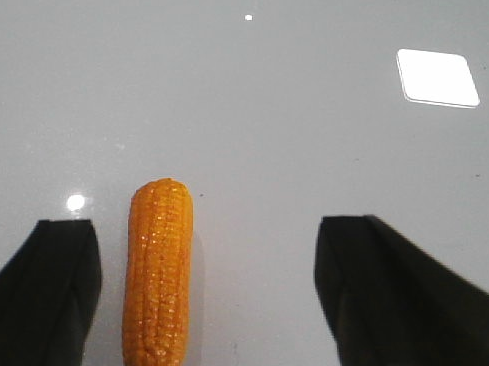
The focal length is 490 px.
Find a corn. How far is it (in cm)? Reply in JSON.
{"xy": [160, 224], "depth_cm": 31.6}
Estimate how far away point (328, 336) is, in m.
0.319
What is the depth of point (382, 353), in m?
0.078
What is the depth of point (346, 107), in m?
0.451
